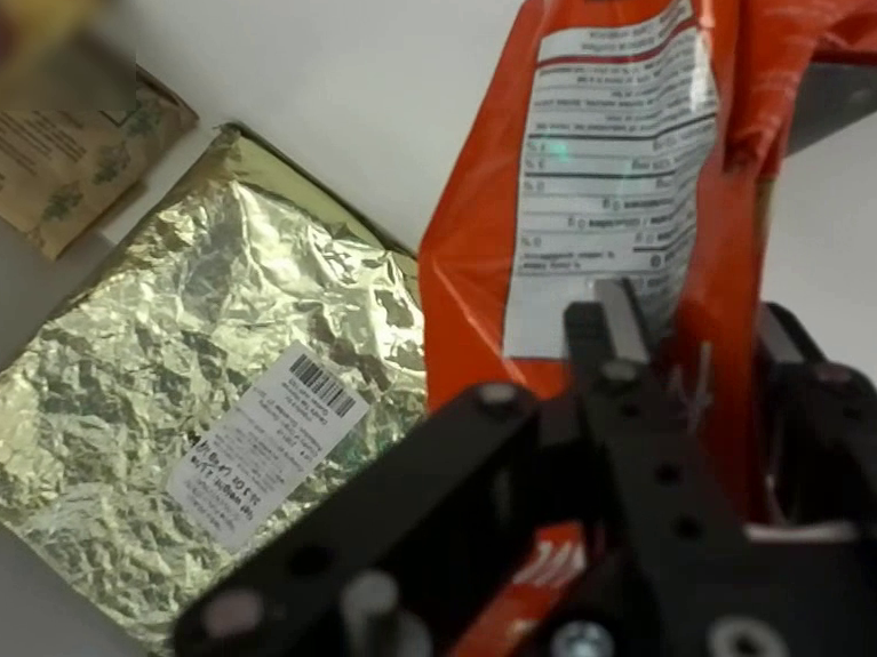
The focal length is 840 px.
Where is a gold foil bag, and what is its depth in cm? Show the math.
Pixel: (182, 382)
Edge pixels: (50, 566), (365, 225)
Size in pixels = √((365 - 50)² + (566 - 225)²) = 464 px
Actual size ≈ 25.2 cm
Depth = focal length × actual size / size in pixels = 840 × 25.2 / 464 = 45.6 cm
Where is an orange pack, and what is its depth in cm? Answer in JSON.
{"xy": [615, 121], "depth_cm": 17.1}
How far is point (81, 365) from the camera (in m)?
0.484
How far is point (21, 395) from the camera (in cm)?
47.5
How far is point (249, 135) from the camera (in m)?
0.536
